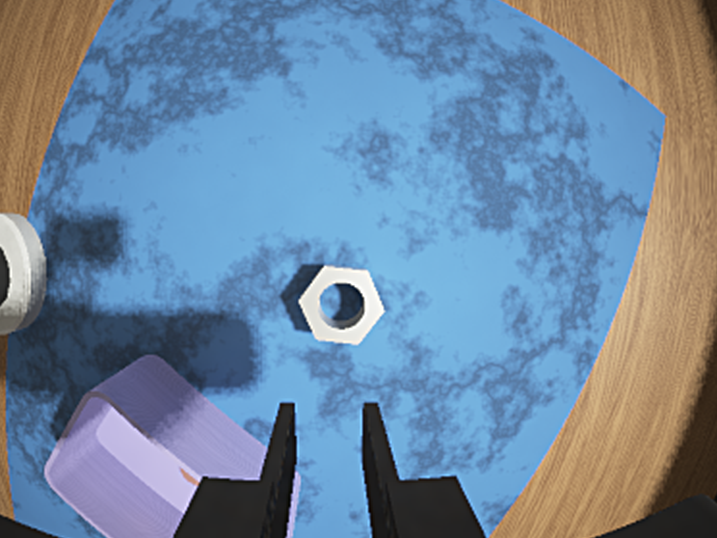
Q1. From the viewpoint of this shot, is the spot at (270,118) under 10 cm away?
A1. No.

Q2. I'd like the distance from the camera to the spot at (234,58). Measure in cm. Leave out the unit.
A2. 19.8

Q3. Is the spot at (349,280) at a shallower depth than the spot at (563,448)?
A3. Yes.

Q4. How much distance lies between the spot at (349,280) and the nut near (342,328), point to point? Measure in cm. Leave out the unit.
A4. 2.6

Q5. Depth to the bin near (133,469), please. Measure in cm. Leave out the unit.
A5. 21.1

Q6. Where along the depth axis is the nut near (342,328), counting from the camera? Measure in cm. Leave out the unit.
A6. 19.5

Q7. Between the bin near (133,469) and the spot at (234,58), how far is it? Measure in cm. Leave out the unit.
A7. 28.8

